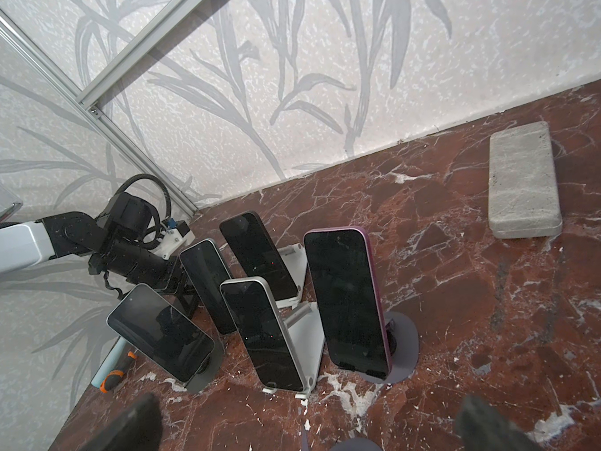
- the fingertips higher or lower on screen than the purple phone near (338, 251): Lower.
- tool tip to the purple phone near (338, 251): 7.7 inches.
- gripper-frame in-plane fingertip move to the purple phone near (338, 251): 1.1 inches right and 2.0 inches down.
